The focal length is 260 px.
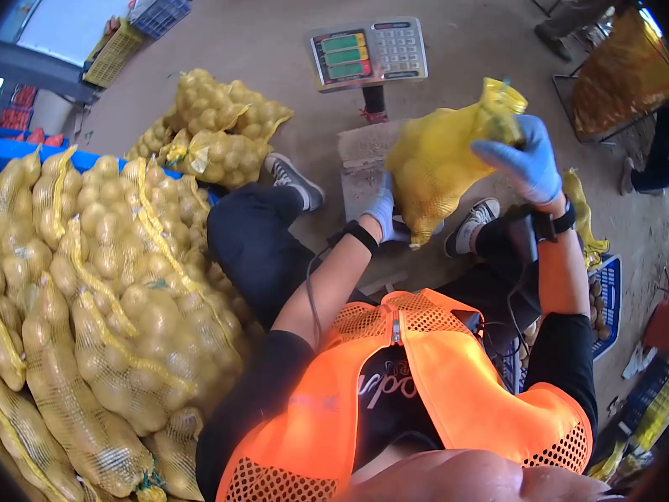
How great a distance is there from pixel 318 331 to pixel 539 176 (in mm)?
367

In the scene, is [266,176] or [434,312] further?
[266,176]

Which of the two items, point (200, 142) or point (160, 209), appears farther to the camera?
point (200, 142)

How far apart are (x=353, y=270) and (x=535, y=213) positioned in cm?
29.6

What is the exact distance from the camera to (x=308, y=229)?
35.38 inches

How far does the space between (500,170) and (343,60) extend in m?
0.43

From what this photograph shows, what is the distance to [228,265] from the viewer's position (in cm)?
45.1

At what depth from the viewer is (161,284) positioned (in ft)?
1.39

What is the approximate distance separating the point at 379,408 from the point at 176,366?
330 mm

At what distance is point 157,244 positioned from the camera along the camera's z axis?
457 mm

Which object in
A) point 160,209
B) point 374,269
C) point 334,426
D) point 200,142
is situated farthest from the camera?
point 374,269

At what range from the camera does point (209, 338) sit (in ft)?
1.48

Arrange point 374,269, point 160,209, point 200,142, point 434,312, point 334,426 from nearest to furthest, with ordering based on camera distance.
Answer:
point 334,426 → point 434,312 → point 160,209 → point 200,142 → point 374,269

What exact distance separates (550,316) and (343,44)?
618 millimetres

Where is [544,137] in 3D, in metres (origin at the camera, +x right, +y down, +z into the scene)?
(0.202, -0.105, 0.166)

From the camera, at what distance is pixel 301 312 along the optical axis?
404 millimetres

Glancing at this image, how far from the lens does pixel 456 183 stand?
1.203ft

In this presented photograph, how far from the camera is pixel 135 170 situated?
46.0 centimetres

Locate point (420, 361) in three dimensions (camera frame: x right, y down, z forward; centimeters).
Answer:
(9.0, 11.5, 24.1)

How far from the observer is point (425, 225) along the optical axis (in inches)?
18.73

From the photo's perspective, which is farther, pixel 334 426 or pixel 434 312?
pixel 434 312

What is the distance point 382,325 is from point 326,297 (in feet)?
0.38

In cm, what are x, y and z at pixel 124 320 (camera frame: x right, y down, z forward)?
(-33.9, 11.7, 30.3)
